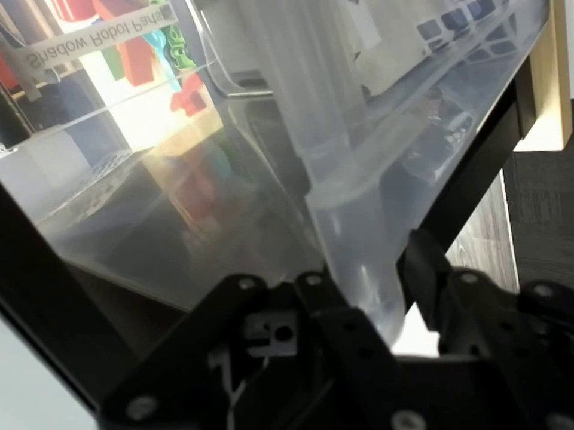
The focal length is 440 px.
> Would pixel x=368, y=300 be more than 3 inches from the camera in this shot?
Yes
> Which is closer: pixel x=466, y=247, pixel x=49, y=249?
Pixel x=49, y=249
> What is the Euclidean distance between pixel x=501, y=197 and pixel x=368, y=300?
59.4 inches
